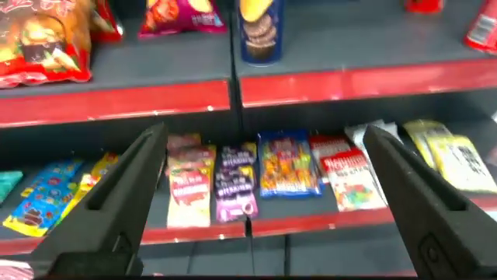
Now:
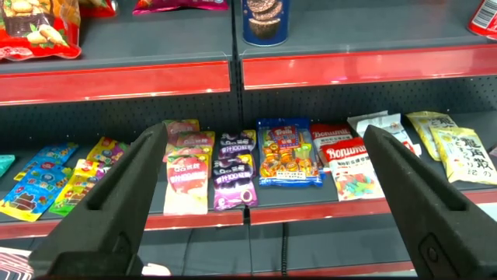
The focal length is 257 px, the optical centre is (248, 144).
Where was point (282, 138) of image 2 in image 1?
[281, 150]
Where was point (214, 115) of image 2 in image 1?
[215, 129]
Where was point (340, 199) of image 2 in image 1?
[340, 210]
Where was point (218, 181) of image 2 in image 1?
[220, 193]
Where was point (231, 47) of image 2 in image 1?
[230, 66]
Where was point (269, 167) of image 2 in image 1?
[270, 179]
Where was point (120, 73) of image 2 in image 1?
[127, 94]
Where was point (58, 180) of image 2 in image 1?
[64, 195]
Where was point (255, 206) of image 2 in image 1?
[257, 218]
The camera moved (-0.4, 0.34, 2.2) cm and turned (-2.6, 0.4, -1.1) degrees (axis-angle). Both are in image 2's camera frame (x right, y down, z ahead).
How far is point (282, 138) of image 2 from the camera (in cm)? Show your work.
Match in image 1: (281, 150)
Lens distortion: small
Corrected for the turn = (281, 150) rotated by (2.6, -0.4, 1.1) degrees = (279, 139)
Disparity in x = 279 - 282 = -3 px, too small to triangulate
Depth by eye ≈ 77.1 cm
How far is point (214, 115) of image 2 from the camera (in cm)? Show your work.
Match in image 1: (215, 129)
Lens distortion: small
Corrected for the turn = (215, 129) rotated by (2.6, -0.4, 1.1) degrees = (213, 117)
Disparity in y = 117 - 115 = 2 px, too small to triangulate
Depth by eye ≈ 83.6 cm
